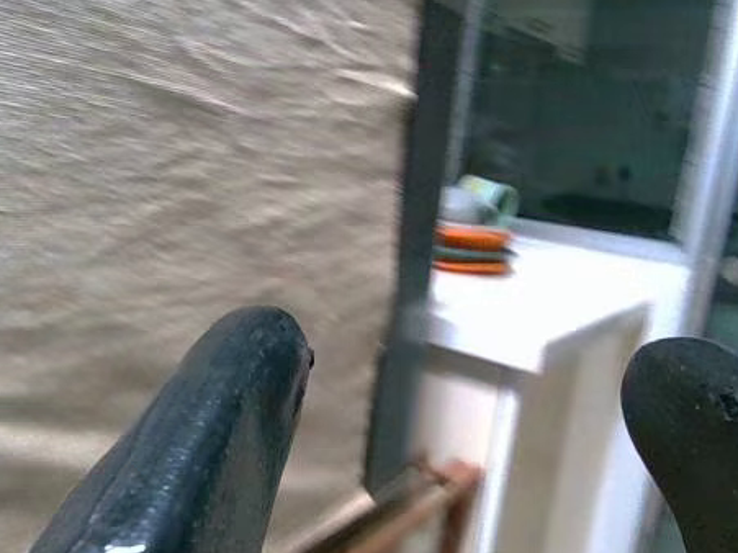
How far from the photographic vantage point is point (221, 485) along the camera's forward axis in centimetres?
6.5

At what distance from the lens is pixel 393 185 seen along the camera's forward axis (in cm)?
49.4

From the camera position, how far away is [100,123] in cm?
30.6

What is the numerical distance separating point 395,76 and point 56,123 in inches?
9.82

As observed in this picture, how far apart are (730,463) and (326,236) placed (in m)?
0.377

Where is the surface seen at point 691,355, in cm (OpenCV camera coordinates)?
(4.3, 1.1, 8.3)

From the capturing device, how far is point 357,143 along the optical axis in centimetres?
45.0

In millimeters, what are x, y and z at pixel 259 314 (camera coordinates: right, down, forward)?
(-15, 5, 89)

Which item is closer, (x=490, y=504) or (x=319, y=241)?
(x=319, y=241)

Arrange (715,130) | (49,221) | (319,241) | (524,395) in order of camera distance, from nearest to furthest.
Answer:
(49,221), (319,241), (524,395), (715,130)

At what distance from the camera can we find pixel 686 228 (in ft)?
3.252

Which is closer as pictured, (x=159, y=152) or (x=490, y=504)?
(x=159, y=152)

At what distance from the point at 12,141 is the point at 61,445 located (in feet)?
0.459

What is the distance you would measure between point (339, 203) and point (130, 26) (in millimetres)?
175

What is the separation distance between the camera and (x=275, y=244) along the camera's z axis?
1.317ft

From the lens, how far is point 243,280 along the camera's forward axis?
385mm

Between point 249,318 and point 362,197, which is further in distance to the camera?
point 362,197

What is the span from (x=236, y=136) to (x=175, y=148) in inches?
1.55

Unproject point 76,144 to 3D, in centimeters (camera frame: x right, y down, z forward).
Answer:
(-13.1, -5.8, 29.9)

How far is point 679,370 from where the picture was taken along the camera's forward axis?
83mm

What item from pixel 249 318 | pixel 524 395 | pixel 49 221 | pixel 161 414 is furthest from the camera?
pixel 524 395

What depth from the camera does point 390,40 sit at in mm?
458

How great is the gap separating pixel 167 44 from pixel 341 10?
13.3 cm
